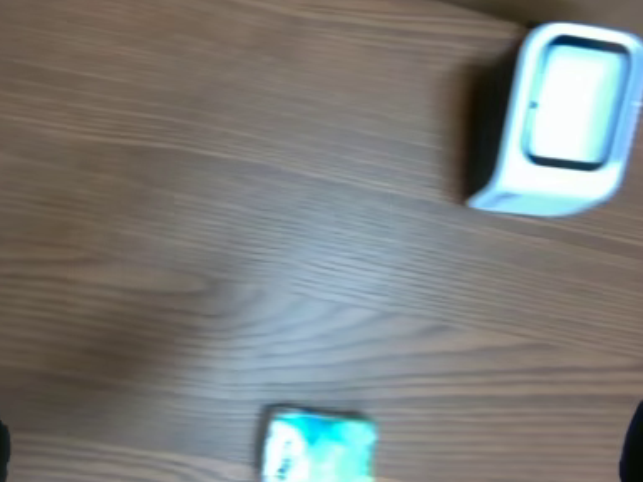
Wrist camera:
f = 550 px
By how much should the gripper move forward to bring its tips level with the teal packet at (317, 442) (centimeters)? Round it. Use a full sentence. Along the tool axis, the teal packet at (317, 442) sits beyond the tool tip by 20 centimeters.
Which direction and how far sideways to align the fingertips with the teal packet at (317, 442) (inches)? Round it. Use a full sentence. Centering the tool tip on the teal packet at (317, 442) calls for a sideways translation of 1 inch right.
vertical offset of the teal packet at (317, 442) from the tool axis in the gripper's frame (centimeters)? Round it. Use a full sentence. In the gripper's frame, the vertical correction needed to align with the teal packet at (317, 442) is 21 centimeters down.
